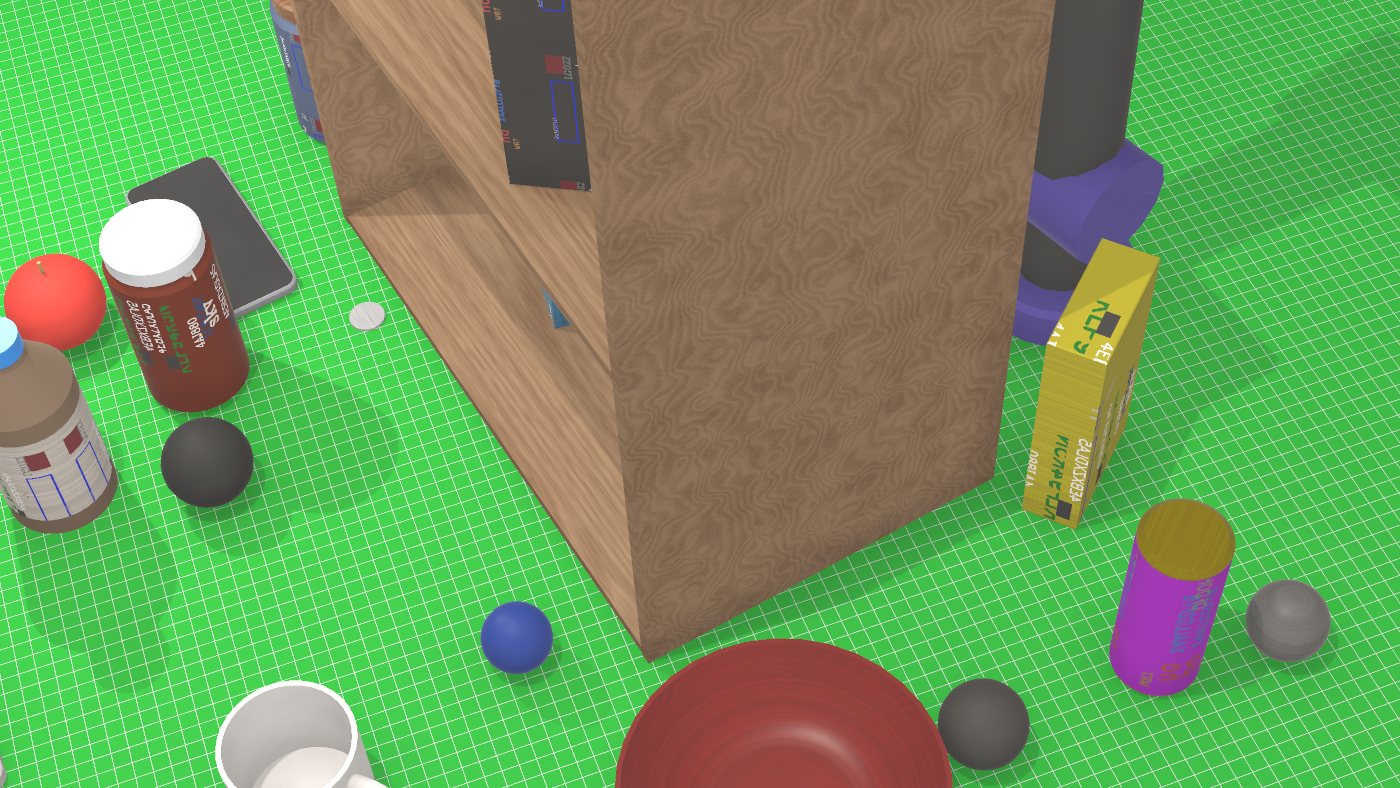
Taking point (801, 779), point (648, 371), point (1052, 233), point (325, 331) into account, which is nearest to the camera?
point (648, 371)

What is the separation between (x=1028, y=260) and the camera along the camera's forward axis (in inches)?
54.53

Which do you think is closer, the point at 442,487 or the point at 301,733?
the point at 301,733

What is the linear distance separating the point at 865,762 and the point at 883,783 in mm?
17

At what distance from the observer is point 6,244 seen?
1.50 m

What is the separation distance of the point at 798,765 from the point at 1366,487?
405 mm

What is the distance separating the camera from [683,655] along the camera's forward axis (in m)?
1.28

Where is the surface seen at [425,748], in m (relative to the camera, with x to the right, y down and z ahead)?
(-0.160, 0.206, 1.246)

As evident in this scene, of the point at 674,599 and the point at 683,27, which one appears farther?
the point at 674,599

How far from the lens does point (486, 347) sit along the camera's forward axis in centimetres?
141.6

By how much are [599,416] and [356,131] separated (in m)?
0.26

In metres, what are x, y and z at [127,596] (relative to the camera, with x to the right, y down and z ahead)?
(-0.352, 0.124, 1.317)

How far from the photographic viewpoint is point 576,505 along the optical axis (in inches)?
52.65

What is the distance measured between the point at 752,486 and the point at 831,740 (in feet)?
0.52

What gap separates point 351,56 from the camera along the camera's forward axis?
1391 mm

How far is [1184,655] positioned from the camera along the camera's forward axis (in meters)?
1.21

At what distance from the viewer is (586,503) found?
1.34m
